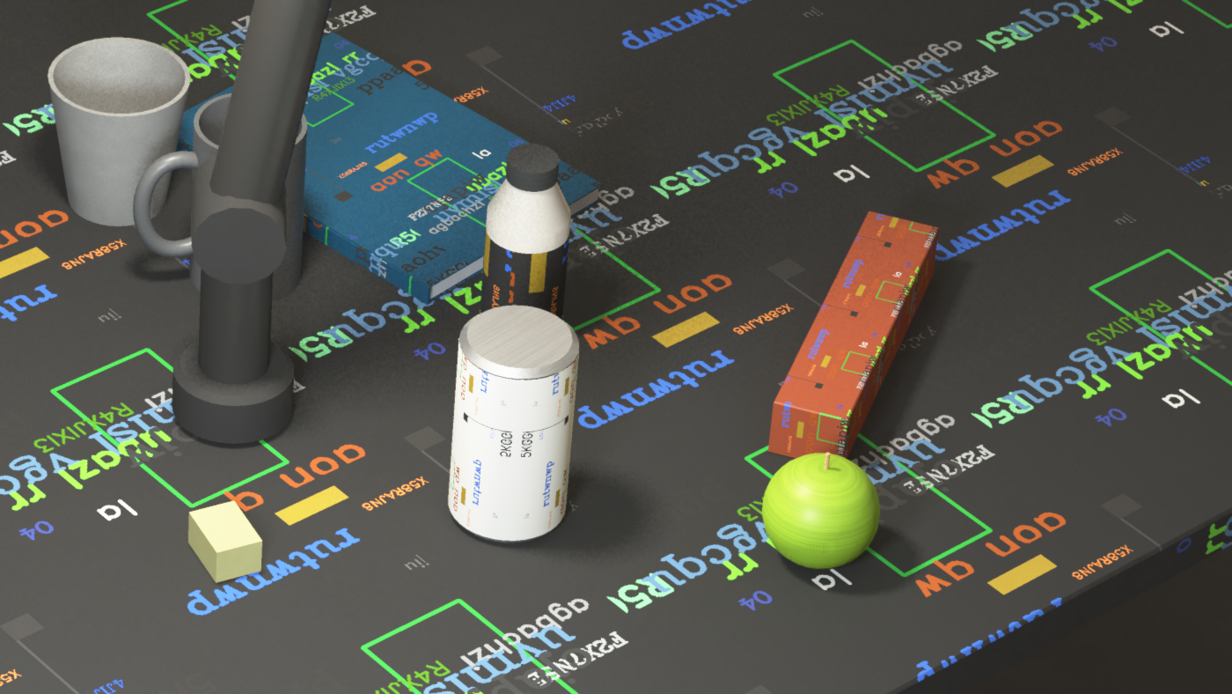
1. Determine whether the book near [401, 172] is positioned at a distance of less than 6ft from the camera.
Nope.
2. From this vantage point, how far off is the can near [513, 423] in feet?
About 9.2ft.
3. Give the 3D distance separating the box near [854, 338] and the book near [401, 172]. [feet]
About 1.1ft.
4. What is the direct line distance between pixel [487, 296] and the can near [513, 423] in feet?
About 0.7ft.
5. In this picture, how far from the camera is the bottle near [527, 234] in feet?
About 9.7ft.
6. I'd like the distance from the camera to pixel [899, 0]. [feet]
About 11.0ft.
